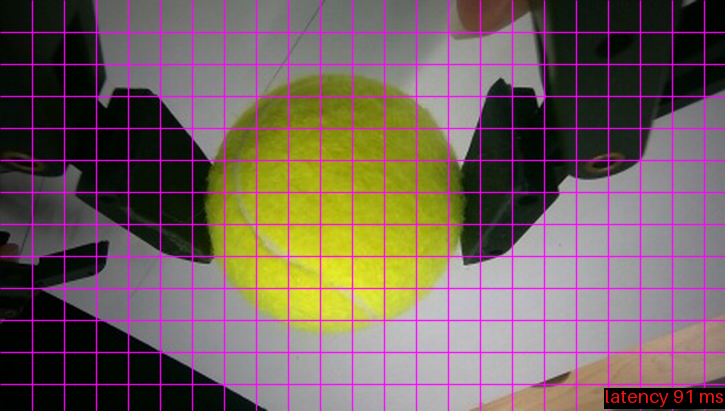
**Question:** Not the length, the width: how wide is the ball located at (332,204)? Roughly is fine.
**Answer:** 0.07 m

